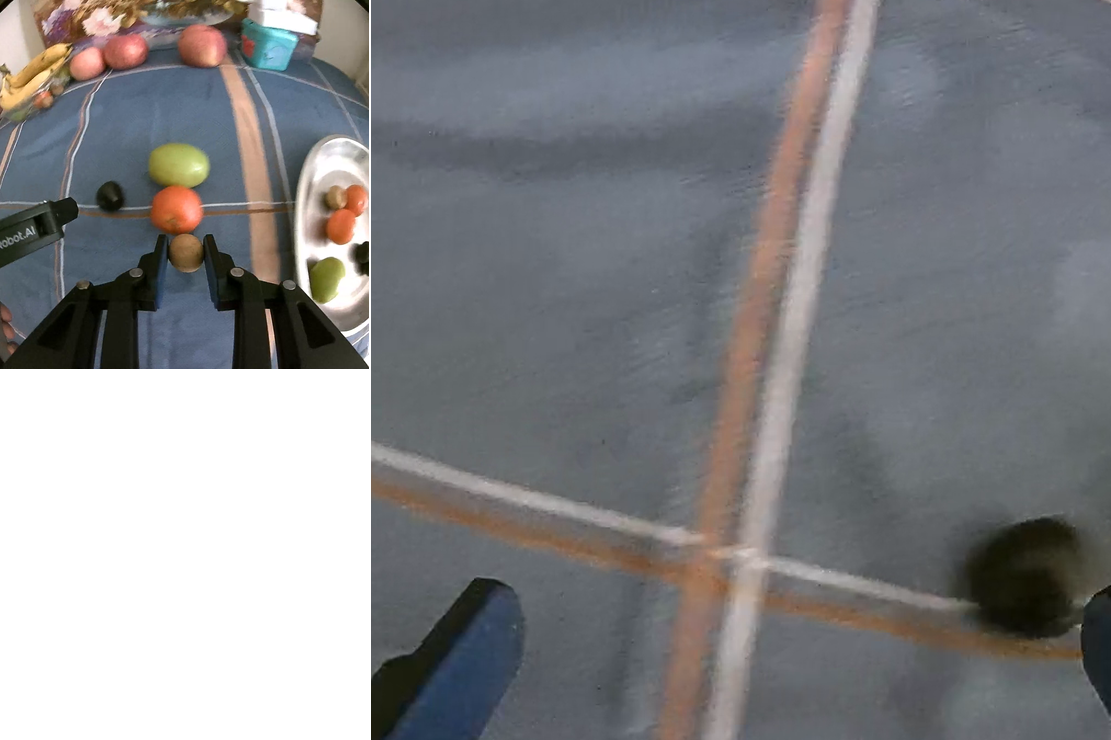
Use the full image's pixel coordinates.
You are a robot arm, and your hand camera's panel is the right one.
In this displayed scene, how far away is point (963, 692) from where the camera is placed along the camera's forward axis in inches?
5.31

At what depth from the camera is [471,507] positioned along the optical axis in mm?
135

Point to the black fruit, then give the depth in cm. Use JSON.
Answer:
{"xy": [1028, 575], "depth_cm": 12.8}

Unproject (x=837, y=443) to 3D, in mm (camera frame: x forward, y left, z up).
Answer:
(147, -21, -16)

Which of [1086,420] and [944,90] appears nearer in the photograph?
[1086,420]

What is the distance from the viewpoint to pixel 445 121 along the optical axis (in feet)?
0.52

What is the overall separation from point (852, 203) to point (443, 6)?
137 mm

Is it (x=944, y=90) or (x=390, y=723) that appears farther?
(x=944, y=90)

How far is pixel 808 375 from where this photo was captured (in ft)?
0.49

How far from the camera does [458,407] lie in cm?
14.0

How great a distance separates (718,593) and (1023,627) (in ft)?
0.22

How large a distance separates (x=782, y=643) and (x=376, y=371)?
109mm

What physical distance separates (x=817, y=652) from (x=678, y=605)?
0.03 m

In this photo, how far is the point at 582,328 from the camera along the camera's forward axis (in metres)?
0.15

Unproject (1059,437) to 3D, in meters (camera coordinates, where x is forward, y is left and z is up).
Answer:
(0.153, -0.078, -0.017)

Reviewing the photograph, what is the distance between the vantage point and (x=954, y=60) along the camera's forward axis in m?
0.18

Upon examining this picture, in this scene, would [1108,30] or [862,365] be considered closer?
[862,365]

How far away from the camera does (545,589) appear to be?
0.434 ft
